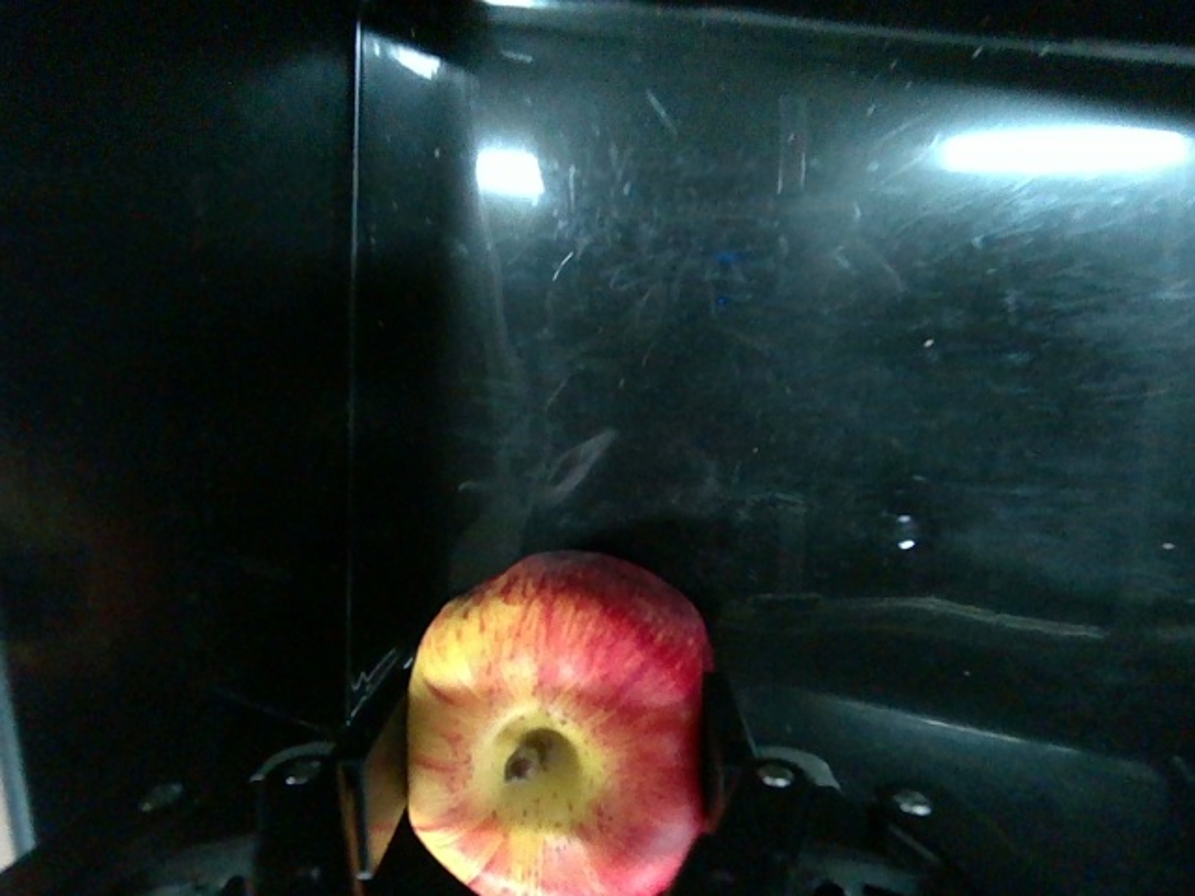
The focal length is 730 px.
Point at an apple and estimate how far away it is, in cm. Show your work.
Location: (553, 723)
Endpoints: (407, 724), (699, 724)
Size in pixels = 699 − 407 = 292 px
True size ≈ 5.6 cm
Distance from the camera = focal length × true size / size in pixels = 730 × 5.6 / 292 = 14.0 cm
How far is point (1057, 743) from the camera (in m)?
0.181
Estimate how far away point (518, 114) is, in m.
0.167
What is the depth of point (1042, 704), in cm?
18.0
